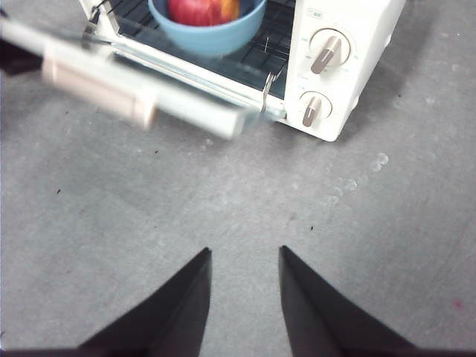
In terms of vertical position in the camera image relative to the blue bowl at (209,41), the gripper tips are further down.
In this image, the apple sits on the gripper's left.
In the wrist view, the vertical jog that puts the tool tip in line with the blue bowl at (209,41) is 78 millimetres up.
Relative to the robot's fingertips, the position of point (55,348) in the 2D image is lower.
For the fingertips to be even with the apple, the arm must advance 284 millimetres.
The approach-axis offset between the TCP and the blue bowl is 259 millimetres.
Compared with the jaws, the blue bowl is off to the left.
